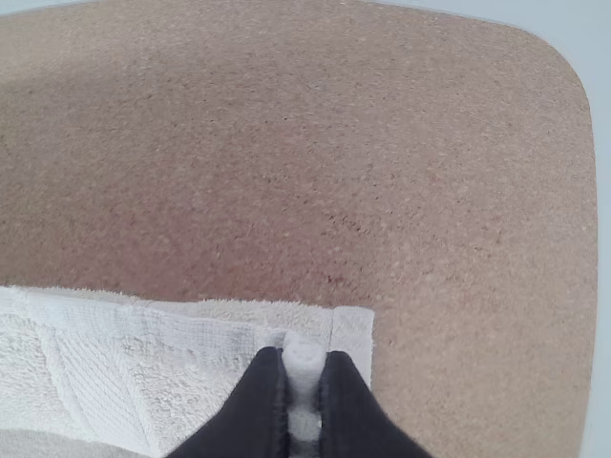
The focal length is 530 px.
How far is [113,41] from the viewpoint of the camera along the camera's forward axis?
0.23 metres

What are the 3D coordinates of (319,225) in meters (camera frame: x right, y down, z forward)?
(0.003, -0.006, 0.217)

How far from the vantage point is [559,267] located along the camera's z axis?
21.9 cm

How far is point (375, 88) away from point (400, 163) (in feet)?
0.12

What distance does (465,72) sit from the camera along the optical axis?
0.23m

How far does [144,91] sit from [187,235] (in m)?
0.07

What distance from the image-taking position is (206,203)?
0.22m

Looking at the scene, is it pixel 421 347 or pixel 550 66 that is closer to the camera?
pixel 421 347

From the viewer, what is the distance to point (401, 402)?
0.687ft

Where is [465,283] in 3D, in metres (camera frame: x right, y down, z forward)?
(0.065, 0.018, 0.216)

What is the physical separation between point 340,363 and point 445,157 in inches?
6.26

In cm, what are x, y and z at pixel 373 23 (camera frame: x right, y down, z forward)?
(2.9, -10.4, 23.0)

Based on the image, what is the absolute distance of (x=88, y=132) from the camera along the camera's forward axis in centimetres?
21.8

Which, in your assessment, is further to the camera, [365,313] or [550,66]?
[550,66]

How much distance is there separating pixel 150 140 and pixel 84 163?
0.110 feet

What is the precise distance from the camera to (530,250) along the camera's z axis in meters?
0.22

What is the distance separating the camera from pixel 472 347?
0.21 meters

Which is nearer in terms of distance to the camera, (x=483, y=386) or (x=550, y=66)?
(x=483, y=386)

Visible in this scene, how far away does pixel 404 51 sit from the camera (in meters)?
0.23

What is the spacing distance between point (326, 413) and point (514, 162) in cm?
19.3

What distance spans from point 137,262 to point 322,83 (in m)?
0.11
